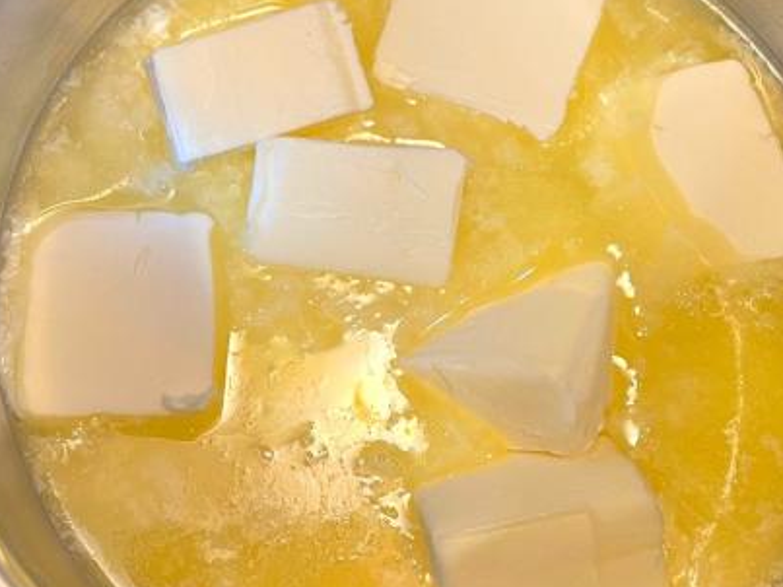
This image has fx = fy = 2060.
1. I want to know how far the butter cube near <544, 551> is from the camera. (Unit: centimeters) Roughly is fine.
About 31 cm.
